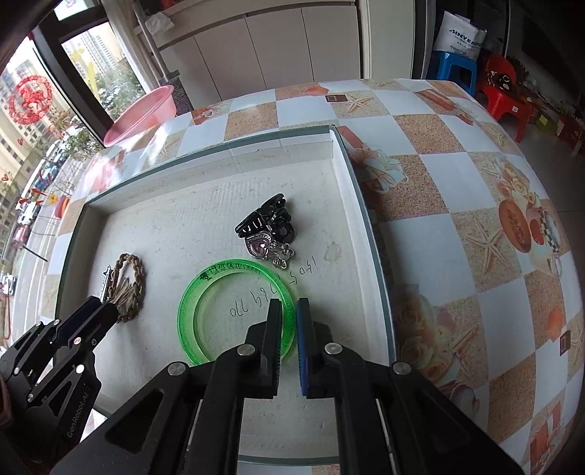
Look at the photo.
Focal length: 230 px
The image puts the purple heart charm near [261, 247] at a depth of 14.4 centimeters.
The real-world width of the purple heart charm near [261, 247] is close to 1.7 centimeters.
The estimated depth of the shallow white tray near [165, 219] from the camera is 18.3 centimeters.
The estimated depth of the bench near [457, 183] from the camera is 14.8 centimeters.
